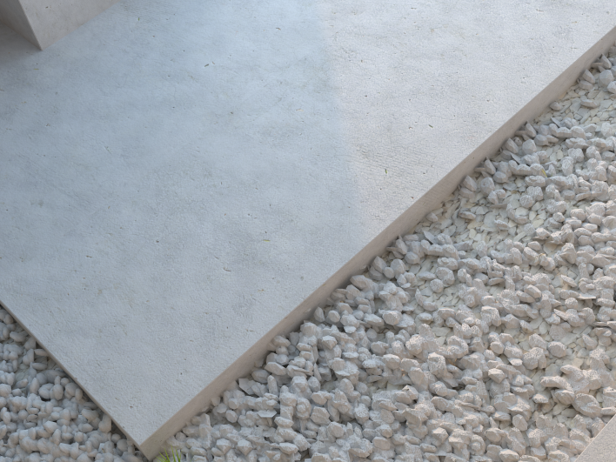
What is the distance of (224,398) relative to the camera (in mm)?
2129

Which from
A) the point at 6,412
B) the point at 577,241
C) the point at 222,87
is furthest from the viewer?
the point at 222,87

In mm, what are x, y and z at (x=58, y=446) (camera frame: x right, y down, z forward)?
(-693, 596, 2060)

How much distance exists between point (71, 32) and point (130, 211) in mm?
1050

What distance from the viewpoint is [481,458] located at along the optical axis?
195 cm

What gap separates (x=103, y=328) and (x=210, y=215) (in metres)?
0.51

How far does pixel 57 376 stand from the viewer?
2.19 metres

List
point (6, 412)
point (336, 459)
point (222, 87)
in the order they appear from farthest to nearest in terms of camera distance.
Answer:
point (222, 87), point (6, 412), point (336, 459)

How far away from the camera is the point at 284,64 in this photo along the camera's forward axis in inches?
114

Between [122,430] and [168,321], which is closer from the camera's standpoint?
[122,430]

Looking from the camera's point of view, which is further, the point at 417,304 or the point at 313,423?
the point at 417,304

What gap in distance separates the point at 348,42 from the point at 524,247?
1056 mm

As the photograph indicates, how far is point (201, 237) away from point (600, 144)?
1.34 metres

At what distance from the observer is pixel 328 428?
203cm

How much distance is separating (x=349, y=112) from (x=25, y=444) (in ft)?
4.92

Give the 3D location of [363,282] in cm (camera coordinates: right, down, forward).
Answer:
(17, 16, 231)

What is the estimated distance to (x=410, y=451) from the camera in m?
1.97

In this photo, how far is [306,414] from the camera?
205 centimetres

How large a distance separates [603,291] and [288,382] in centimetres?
94

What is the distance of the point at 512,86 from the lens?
2701 millimetres

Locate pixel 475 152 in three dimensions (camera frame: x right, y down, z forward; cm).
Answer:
(54, -25, 255)

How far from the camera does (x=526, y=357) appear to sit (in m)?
2.13

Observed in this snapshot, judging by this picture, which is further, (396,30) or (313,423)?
(396,30)
